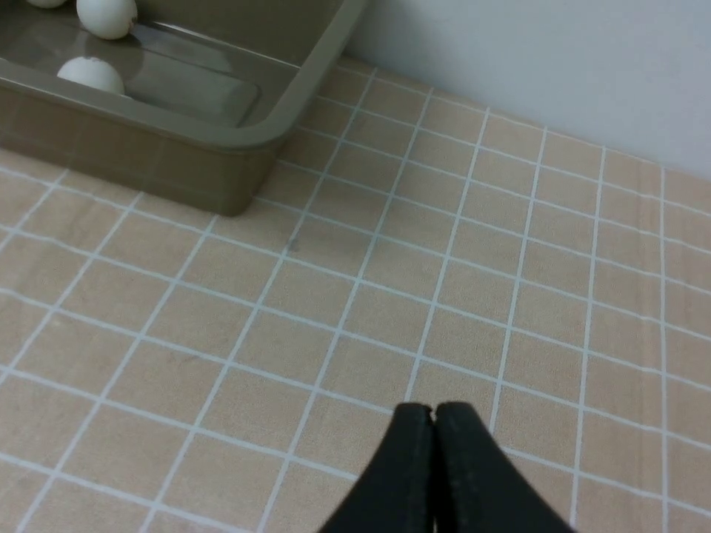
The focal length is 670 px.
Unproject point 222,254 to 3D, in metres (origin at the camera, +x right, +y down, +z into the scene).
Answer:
(-0.078, -0.007, 0.406)

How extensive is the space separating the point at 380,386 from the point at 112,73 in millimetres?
269

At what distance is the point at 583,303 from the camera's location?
41.7 cm

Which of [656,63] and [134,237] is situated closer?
[134,237]

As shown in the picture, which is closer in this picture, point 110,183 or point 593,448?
point 593,448

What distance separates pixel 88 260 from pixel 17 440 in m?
0.11

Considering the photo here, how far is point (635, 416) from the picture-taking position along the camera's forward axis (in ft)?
1.21

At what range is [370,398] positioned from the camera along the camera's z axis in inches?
14.07

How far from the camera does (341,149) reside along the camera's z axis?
478 millimetres

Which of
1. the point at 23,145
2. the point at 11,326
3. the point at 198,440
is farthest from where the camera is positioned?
the point at 23,145

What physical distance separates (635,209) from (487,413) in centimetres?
21.7

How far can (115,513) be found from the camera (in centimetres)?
30.8

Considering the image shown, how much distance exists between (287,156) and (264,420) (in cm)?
19.7

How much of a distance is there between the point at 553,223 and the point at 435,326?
0.428 ft

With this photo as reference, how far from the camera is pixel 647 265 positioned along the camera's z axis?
1.463 ft

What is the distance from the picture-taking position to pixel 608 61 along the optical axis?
1.566ft

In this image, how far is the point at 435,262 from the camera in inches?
16.67

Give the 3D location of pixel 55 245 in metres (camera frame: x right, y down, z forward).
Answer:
(-0.168, -0.012, 0.395)

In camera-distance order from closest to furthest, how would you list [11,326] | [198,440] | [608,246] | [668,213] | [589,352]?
[198,440] → [11,326] → [589,352] → [608,246] → [668,213]

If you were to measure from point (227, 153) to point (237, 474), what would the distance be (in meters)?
0.16

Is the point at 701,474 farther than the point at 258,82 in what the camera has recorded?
No

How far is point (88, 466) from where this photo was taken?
320 mm

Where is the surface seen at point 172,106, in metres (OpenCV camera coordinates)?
(-0.125, -0.111, 0.481)
